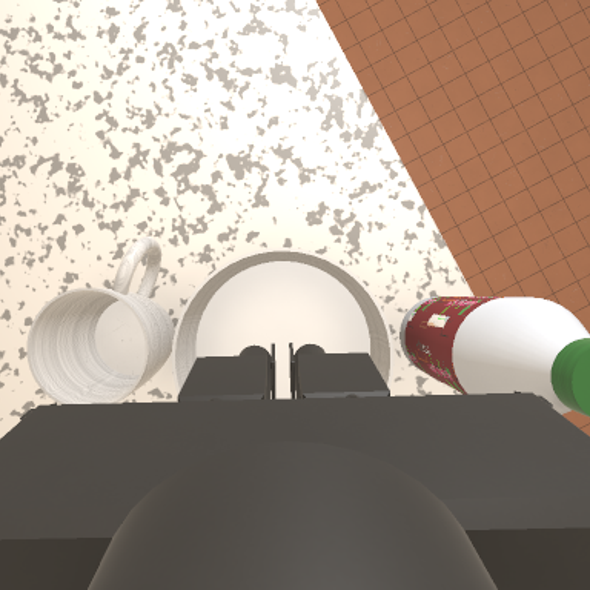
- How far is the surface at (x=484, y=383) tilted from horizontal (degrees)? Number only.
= 64
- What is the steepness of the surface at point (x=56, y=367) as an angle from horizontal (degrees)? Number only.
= 89
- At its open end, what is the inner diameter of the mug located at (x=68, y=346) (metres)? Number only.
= 0.070
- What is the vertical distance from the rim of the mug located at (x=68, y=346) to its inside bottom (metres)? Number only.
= 0.081
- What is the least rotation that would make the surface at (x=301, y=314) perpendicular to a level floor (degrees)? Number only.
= 90
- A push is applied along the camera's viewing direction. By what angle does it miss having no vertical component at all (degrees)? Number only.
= 89
